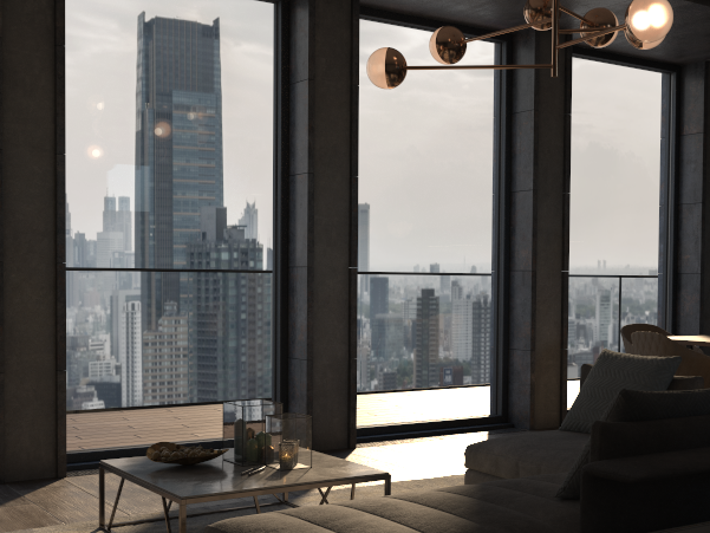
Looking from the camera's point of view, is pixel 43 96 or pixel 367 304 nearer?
pixel 43 96

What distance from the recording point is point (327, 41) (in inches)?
270

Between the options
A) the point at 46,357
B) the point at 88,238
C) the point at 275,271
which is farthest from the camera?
the point at 275,271

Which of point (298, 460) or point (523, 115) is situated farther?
point (523, 115)

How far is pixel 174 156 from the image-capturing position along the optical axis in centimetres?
660

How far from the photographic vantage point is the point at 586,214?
8452 mm

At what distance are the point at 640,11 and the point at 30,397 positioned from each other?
3.82 m

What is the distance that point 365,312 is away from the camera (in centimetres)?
732

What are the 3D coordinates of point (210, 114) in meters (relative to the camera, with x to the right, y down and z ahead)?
(-0.91, -0.96, 6.73)

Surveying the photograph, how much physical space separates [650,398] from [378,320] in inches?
162

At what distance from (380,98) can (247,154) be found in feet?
3.70

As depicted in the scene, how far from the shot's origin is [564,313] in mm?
7917

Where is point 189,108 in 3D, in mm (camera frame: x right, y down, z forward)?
(-1027, -984, 6655)

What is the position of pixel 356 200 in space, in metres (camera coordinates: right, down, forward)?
(0.01, -0.43, 6.94)

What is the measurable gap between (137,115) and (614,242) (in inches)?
163

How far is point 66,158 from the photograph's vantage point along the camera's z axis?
6249 millimetres

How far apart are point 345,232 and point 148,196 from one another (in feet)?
4.22

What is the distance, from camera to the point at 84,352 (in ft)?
20.6

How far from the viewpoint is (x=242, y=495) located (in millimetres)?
3987

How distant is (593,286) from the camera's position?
8493mm

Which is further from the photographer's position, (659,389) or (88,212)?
(88,212)

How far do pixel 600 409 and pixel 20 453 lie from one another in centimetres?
317

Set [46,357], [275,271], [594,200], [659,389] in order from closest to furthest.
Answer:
[659,389], [46,357], [275,271], [594,200]
